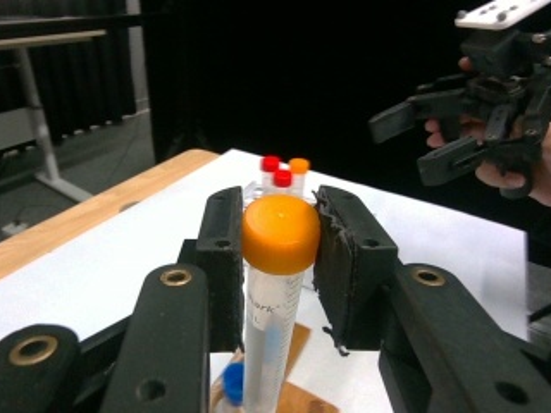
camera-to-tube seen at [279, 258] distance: 0.086 m
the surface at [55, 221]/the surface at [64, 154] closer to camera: the surface at [55, 221]
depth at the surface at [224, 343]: 0.079 m
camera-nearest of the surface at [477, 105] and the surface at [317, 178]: the surface at [477, 105]
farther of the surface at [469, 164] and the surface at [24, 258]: the surface at [24, 258]
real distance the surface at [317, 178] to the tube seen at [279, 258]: 0.579 m
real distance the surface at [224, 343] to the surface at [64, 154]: 2.390 m
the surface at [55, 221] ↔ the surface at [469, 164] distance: 0.523 m
